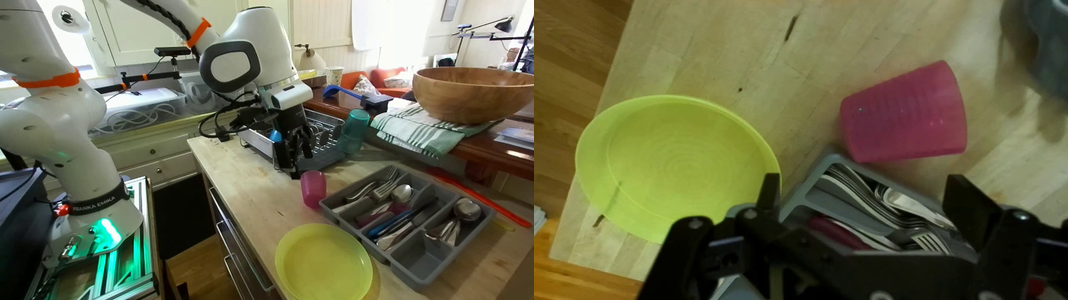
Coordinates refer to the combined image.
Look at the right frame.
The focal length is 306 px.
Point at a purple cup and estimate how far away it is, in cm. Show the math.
Pixel: (906, 114)
Edge pixels: (844, 142), (963, 102)
Size in pixels = sqrt((963 - 844)**2 + (142 - 102)**2) = 126 px
Actual size ~ 8.6 cm
Depth = focal length * actual size / size in pixels = 306 * 8.6 / 126 = 20.9 cm
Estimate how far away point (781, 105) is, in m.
0.276
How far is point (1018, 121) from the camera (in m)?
0.301
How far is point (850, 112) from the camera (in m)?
0.232
